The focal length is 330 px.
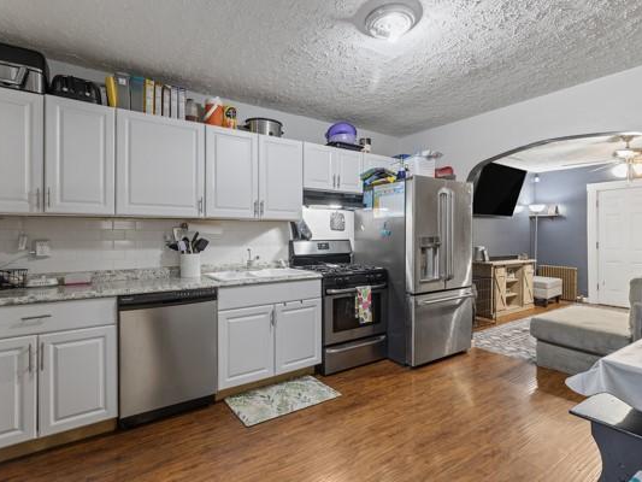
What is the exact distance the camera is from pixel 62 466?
1.84 m

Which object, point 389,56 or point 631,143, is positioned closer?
point 389,56

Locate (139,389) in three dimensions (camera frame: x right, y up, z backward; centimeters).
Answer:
(-122, -99, -219)

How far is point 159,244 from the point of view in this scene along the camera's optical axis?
9.32ft

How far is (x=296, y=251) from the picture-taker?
3535 mm

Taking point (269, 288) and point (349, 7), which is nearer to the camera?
point (349, 7)

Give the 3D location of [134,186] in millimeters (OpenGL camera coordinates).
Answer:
(-1395, 409, -2441)

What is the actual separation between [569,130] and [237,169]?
9.92ft

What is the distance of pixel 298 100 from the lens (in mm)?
3309

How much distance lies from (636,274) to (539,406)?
482cm

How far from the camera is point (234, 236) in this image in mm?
3233

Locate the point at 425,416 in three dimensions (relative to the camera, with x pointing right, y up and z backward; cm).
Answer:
(75, -126, -242)

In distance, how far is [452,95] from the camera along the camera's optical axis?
3.25 meters

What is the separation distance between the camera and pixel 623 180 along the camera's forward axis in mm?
5882

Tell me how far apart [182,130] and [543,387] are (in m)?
3.70

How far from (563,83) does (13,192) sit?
171 inches

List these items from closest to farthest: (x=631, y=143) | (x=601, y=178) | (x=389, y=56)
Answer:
(x=389, y=56) → (x=631, y=143) → (x=601, y=178)

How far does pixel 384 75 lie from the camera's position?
2.78 m

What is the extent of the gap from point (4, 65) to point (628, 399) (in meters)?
3.59

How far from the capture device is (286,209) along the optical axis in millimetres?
3197

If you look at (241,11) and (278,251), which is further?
(278,251)

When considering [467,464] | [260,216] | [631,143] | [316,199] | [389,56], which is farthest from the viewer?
[631,143]

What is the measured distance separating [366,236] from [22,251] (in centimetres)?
302
